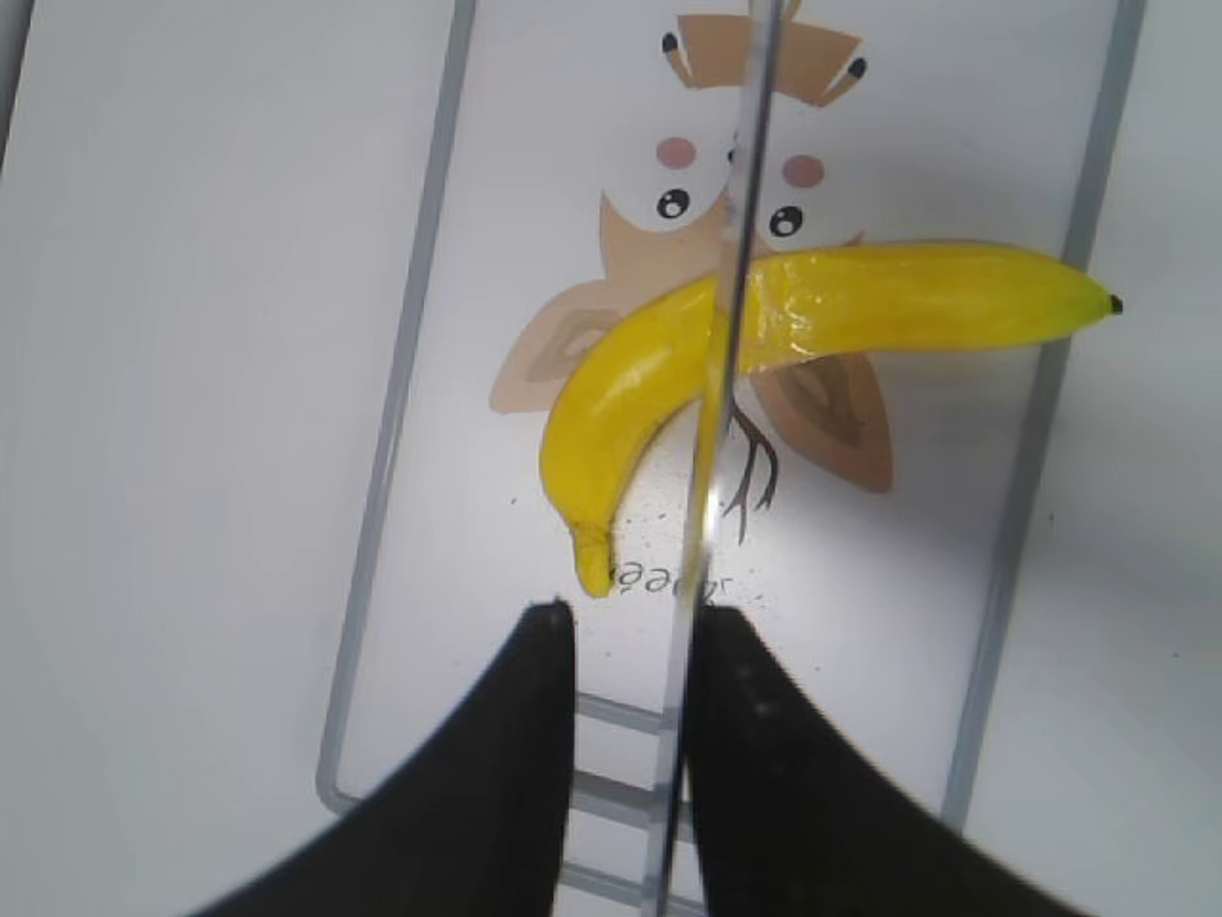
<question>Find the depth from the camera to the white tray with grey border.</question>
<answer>32.7 centimetres</answer>
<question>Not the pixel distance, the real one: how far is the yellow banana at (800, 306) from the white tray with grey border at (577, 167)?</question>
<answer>9.8 centimetres</answer>
